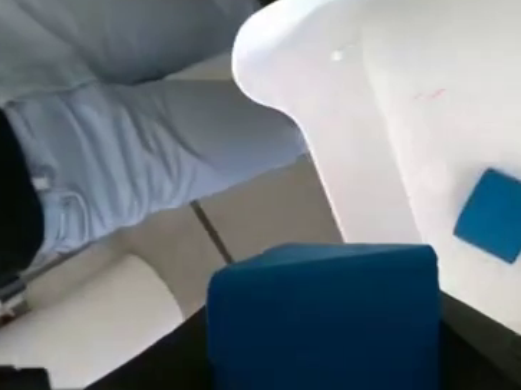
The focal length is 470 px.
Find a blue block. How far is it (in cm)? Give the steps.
Position in the image: (505, 205)
Opposite edges: (484, 250), (518, 180)
Size in the image = √((518 − 484)² + (250 − 180)²) = 78 px
Actual size ≈ 3.5 cm
Depth = focal length × actual size / size in the image = 470 × 3.5 / 78 = 21.1 cm
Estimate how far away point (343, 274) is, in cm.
7.1
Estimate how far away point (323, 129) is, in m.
0.210
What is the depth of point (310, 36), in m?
0.186
